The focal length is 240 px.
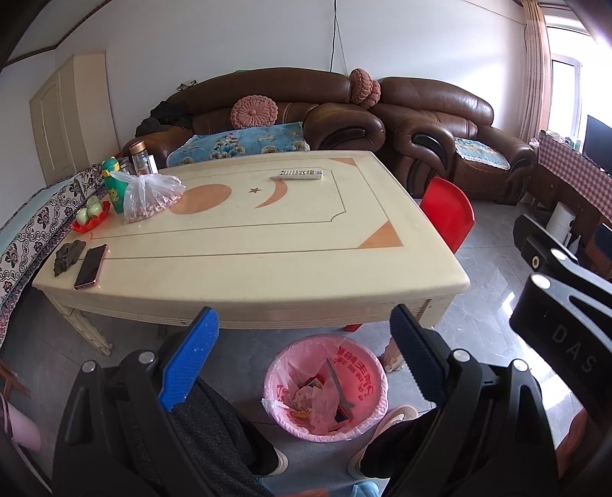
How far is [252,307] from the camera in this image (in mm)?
382

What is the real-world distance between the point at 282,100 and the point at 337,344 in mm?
1850

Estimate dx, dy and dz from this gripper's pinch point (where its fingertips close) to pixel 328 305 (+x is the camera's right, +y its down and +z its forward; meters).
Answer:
(0.037, 0.064, 0.255)

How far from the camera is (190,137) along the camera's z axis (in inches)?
63.85

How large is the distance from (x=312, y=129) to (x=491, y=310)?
55.02 inches

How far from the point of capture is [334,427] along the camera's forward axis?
51.0 cm

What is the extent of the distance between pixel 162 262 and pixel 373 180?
25.87 inches

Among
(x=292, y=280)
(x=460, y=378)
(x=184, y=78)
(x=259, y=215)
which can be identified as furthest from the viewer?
(x=184, y=78)

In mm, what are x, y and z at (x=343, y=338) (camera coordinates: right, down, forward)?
(87, 217, 517)

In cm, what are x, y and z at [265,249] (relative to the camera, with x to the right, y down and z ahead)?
(-8.3, 0.7, 47.6)

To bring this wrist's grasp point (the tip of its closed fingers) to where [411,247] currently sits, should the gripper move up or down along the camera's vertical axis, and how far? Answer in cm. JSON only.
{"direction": "up", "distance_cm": 3.1}

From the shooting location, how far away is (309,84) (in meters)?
1.594

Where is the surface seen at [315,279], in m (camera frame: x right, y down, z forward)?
(0.016, 0.059, 0.410)

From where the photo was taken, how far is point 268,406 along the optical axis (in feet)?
1.278

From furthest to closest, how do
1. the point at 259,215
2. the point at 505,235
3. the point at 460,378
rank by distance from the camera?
1. the point at 505,235
2. the point at 259,215
3. the point at 460,378

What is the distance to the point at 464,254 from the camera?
3.617 feet

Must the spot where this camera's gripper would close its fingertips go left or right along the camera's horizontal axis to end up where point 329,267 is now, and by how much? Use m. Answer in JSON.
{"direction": "right", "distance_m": 0.044}

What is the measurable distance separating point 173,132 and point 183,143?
5.07 inches

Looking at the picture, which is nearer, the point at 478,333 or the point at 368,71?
the point at 478,333

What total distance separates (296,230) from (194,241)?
0.241 meters

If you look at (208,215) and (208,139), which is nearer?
(208,215)

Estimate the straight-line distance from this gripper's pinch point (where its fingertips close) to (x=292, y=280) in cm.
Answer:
28.2

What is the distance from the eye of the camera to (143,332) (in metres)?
0.793

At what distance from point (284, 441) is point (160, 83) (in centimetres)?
288.9

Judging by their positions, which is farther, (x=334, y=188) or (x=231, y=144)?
(x=231, y=144)

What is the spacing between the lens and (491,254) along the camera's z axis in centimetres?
109.5

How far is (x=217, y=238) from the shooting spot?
0.510 metres
